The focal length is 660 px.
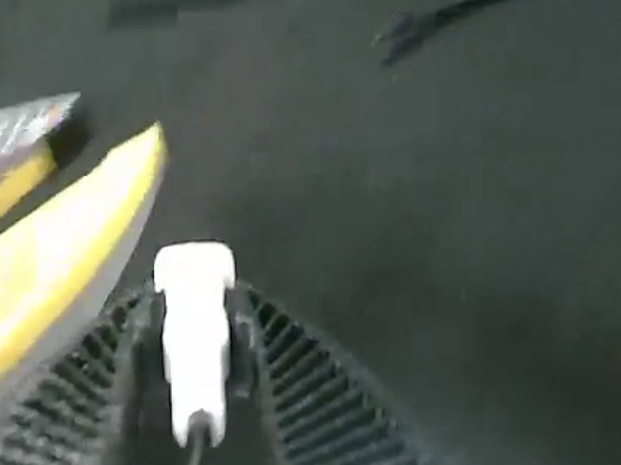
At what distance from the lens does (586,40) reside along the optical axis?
276 millimetres

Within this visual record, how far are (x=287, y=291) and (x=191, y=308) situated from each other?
13.3cm

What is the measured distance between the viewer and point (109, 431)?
90 millimetres

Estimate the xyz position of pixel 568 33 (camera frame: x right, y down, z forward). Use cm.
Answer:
(10.2, -8.0, 27.7)

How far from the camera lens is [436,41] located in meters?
0.278

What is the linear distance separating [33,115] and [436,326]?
157mm

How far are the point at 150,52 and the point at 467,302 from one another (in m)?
0.165

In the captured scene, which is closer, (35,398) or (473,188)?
(35,398)

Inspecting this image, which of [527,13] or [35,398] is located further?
[527,13]

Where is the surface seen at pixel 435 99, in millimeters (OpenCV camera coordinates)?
(49, -53, 271)

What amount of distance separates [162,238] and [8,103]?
0.308 ft

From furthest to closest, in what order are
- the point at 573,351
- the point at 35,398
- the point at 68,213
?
1. the point at 573,351
2. the point at 68,213
3. the point at 35,398

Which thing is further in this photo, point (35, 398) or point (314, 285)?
point (314, 285)

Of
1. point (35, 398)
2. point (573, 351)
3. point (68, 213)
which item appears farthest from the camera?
point (573, 351)

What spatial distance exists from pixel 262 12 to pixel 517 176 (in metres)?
0.125

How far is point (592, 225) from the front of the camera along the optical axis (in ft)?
0.844

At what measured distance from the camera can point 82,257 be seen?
0.433 ft

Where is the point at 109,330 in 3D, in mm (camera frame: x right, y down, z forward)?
(-35, 17, 113)

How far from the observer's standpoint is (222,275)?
0.130 meters

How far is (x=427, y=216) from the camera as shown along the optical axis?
259mm

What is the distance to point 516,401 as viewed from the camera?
0.795ft

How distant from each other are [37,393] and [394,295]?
6.80 inches

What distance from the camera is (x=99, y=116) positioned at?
273 millimetres
